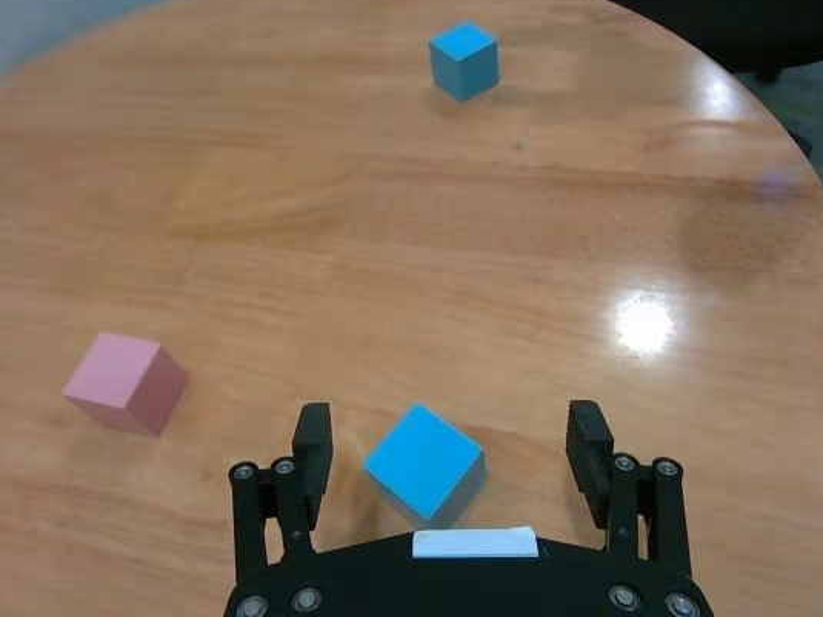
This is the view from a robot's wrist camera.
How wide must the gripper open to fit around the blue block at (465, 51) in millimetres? About 40 mm
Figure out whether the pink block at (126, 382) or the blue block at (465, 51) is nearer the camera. The pink block
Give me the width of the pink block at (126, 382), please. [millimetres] About 41 mm
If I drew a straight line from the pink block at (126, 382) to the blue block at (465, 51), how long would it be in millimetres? About 248 mm
